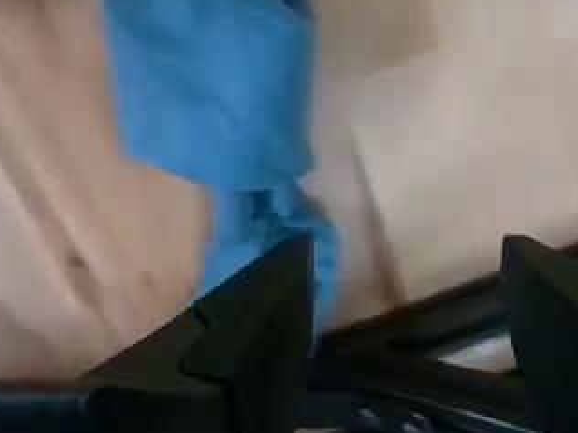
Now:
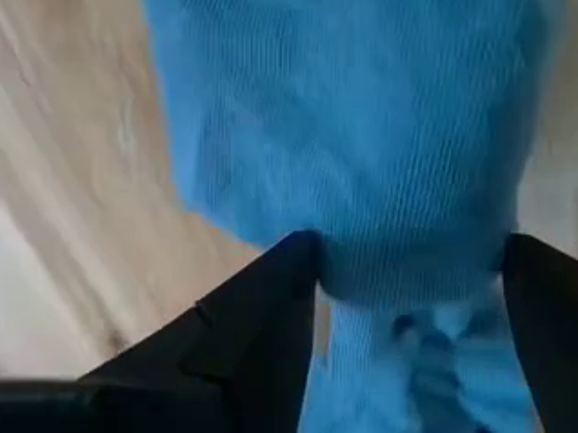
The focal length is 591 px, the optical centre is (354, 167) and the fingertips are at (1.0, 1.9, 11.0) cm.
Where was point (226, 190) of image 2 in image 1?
[153, 137]
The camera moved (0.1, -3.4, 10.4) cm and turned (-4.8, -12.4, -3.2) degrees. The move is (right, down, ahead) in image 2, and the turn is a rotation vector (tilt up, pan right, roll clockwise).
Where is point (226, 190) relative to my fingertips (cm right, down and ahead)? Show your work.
In image 1: (153, 137)
Lens distortion: small
With the camera's turn undone = (153, 137) rotated by (4.8, 12.4, 3.2) degrees = (290, 82)
Shift in y = 82 - 190 = -108 px
Pixels from centre = 82 - 167 = -85 px
Depth = (focal length * move down - pixels from centre * move ahead) / shift = (591 * (-3.4) - (-85) * 10.4) / (-108) = (-2009.4 - (-884)) / (-108) = -1125.4 / (-108) = 10.4 cm
Right of the camera = (x - centre x) * depth / focal length = (226 - 354) * 10.4 / 591 = -2.3 cm
Down from the camera = (y - centre y) * depth / focal length = (190 - 167) * 10.4 / 591 = 0.4 cm
From the fingertips = (right, down, depth) - fingertips = (-2.3, 0.4, 10.4) - (1.0, 1.9, 11.0) = (-3.3, -1.5, -0.6) cm
Would closing now pinch that exact spot? maybe
